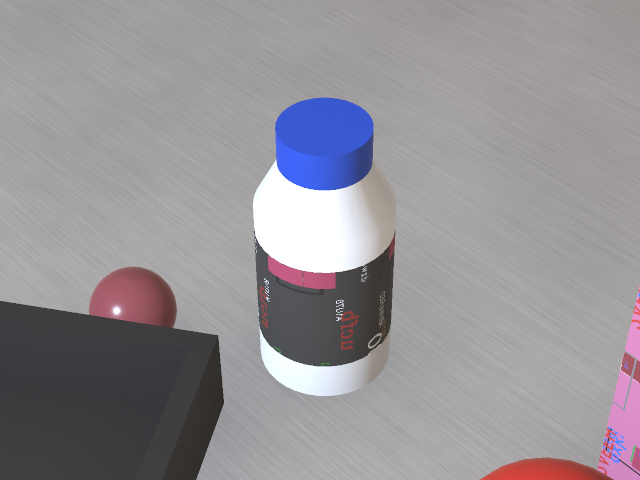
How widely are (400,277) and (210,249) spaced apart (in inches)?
2.94

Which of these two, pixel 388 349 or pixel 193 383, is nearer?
pixel 193 383

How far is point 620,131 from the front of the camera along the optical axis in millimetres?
537

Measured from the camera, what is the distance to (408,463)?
0.40 metres

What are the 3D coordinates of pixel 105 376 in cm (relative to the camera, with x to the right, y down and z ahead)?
(-7.2, 4.6, 41.5)

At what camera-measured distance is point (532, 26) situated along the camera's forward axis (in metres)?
0.60

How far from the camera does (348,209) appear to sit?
378 millimetres

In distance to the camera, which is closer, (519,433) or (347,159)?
(347,159)

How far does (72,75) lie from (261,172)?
0.12m

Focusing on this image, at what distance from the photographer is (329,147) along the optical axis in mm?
369

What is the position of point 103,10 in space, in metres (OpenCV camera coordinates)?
(-0.107, -0.113, 0.613)

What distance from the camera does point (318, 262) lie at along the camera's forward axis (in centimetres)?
38.4

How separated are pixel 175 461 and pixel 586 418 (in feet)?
0.46

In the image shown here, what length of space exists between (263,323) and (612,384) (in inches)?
4.82

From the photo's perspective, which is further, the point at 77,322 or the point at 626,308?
the point at 626,308

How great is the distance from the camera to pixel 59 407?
418 millimetres

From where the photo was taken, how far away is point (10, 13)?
0.61 m
